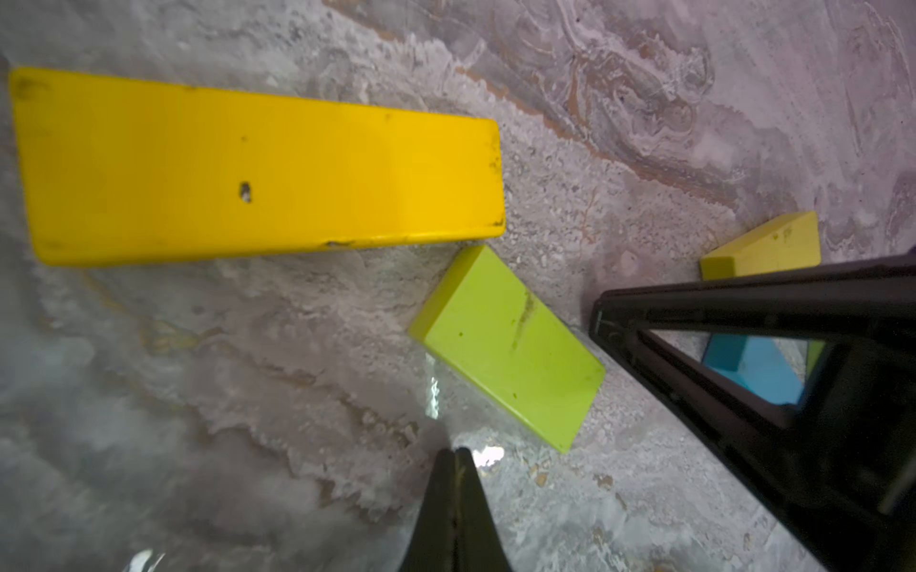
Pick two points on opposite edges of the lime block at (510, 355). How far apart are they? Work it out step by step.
Actual size ≈ 2.9 cm
Endpoints: (483, 391), (547, 308)
Size in pixels = sqrt((547 - 483)^2 + (391 - 308)^2) = 105 px
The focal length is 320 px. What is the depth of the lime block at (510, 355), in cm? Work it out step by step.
Distance from the camera = focal length * actual size / size in pixels = 320 * 2.9 / 105 = 8.8 cm
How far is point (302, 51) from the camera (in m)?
0.080
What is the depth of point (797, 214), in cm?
17.4
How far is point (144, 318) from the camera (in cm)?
6.8
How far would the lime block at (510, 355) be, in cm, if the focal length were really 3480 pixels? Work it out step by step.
Distance from the camera = focal length * actual size / size in pixels = 3480 * 2.9 / 105 = 96.1 cm
